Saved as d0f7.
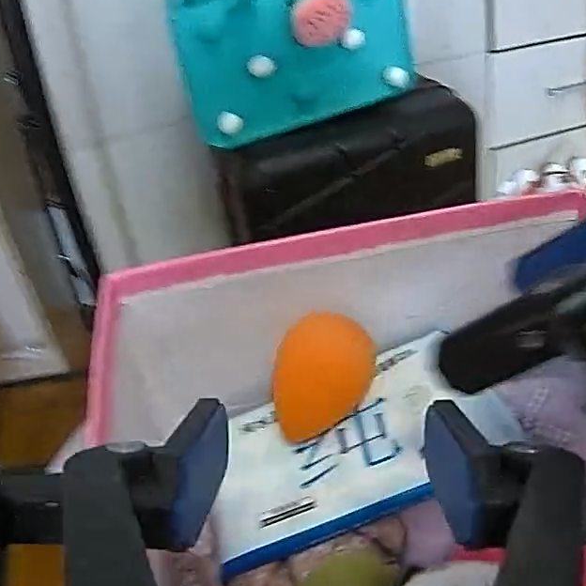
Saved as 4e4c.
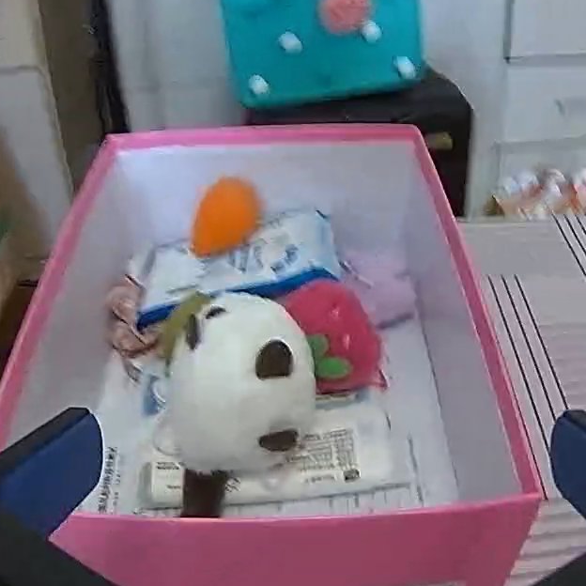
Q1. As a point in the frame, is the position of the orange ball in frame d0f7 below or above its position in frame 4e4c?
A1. below

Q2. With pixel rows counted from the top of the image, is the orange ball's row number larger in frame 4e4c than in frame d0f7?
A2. no

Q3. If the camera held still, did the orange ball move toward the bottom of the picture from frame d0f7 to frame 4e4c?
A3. no

